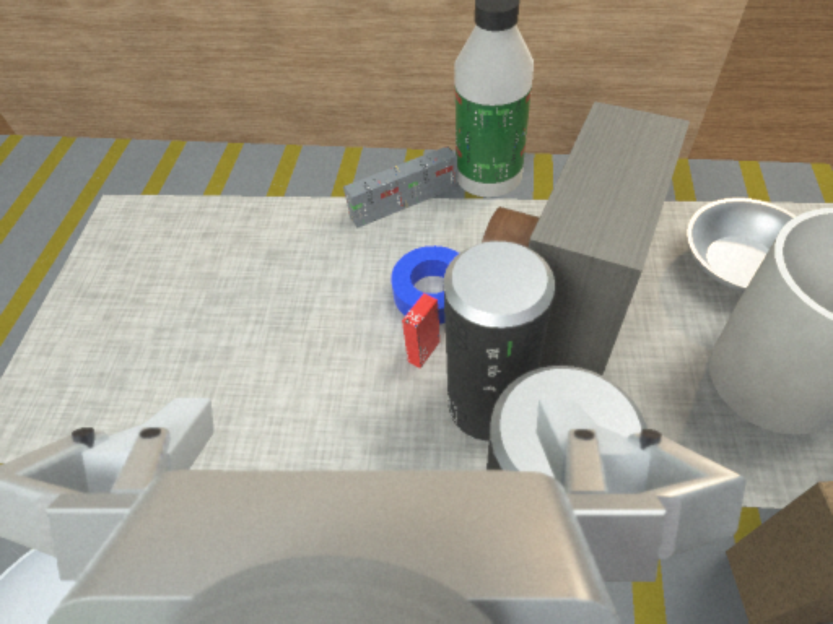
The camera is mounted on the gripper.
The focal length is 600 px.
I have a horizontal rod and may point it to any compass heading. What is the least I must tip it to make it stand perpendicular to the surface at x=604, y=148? 90 deg
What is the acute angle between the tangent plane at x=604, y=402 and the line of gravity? 90 deg
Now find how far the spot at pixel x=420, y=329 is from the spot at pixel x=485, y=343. 10 cm
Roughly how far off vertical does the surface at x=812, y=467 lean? 90 deg
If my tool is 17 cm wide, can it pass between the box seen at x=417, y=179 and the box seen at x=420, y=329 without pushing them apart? No
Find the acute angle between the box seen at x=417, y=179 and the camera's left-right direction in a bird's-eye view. 27 deg
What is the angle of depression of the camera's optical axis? 54 deg
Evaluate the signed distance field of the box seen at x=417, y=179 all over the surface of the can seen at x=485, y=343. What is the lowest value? 17 cm
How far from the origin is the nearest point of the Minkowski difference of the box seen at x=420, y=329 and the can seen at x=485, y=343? 3 cm
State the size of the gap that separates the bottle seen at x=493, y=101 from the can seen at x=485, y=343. 17 cm
